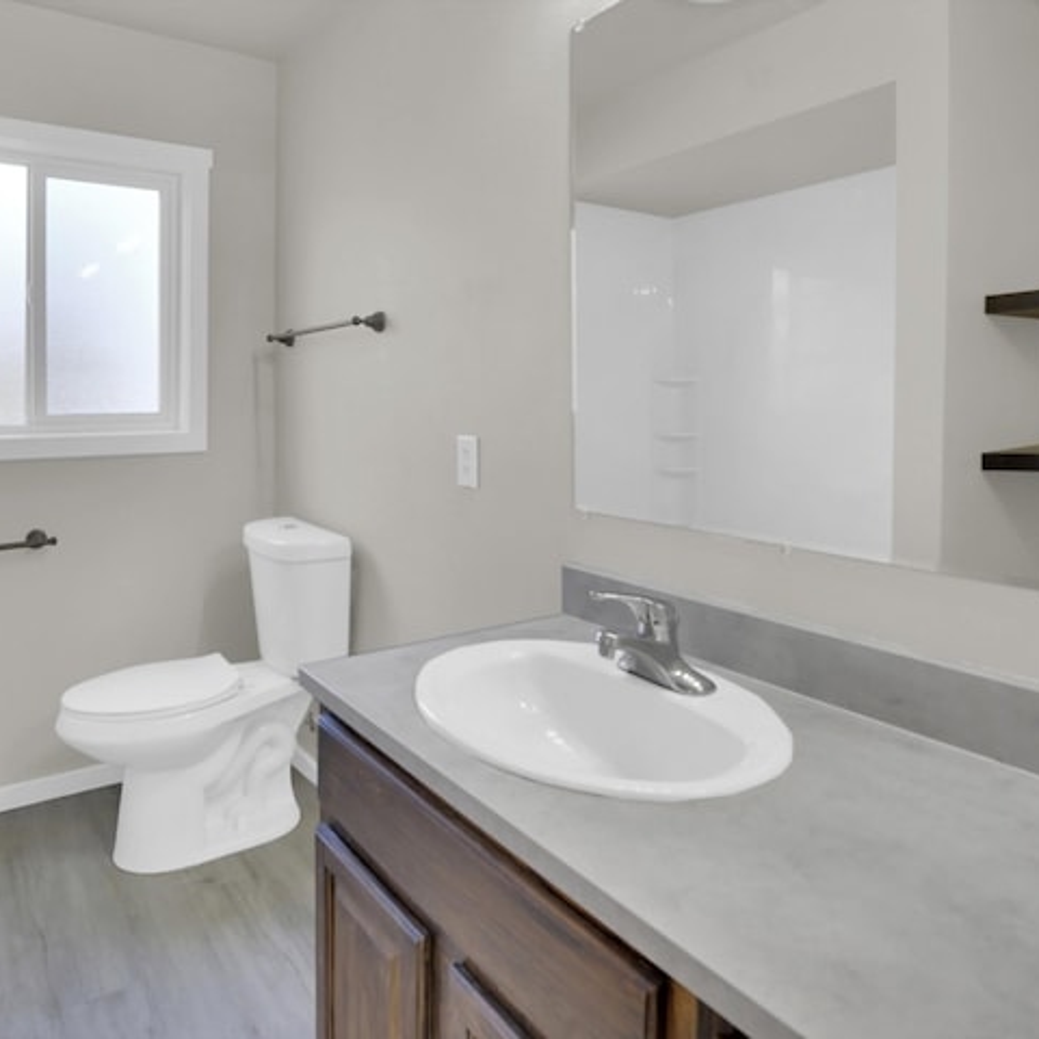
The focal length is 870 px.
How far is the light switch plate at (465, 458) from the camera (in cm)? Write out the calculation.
Endpoints: (467, 434), (467, 488)
Actual size ≈ 12.3 cm
Size in the image = 488 - 434 = 54 px
Distance from the camera = focal length · actual size / size in the image = 870 · 12.3 / 54 = 198.2 cm
